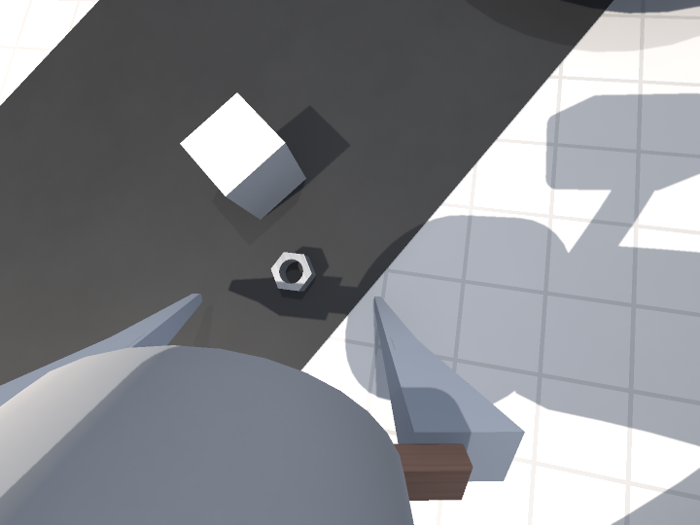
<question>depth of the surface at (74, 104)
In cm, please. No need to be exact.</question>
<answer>17 cm</answer>
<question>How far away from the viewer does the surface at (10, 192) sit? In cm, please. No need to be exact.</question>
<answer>17 cm</answer>
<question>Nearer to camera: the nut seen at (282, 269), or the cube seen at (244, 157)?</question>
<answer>the cube</answer>
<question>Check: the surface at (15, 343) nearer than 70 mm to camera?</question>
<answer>no</answer>
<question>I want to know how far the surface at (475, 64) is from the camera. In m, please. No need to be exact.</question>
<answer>0.15 m</answer>
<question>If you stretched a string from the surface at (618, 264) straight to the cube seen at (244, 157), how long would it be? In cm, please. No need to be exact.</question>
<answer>19 cm</answer>
